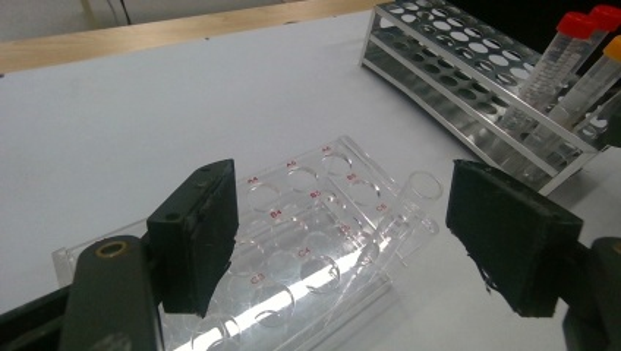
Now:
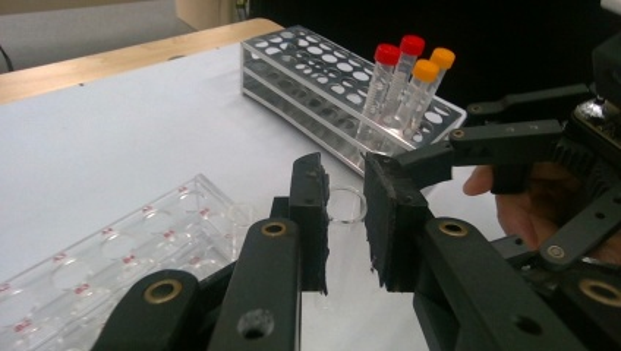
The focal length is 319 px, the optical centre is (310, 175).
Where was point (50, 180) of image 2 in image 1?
[178, 125]
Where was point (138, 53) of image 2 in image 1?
[256, 15]
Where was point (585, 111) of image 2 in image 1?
out of view
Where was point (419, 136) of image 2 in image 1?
[589, 130]
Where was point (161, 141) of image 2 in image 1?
[280, 102]
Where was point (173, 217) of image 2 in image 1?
[317, 177]
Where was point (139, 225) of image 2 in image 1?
[283, 180]
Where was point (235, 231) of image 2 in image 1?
[384, 205]
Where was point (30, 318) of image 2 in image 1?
hidden
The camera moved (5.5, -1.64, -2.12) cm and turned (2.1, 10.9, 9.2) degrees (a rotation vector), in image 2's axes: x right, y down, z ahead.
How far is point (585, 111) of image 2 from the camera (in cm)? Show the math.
In image 1: out of view, so can't triangulate
Depth ≈ 14.7 cm
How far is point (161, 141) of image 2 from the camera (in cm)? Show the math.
In image 1: (280, 102)
Lens distortion: small
Without the rotation = (280, 102) rotated by (-2.1, -10.9, -9.2) degrees = (207, 122)
Disparity in x = 207 - 161 = 46 px
Pixels from centre = 207 - 310 = -103 px
Depth = (focal length × move right - pixels from centre × move ahead) / disparity = (319 × 5.5 - (-103) × (-2.12)) / 46 = (1754.5 - 218.36) / 46 = 1536.14 / 46 = 33.4 cm
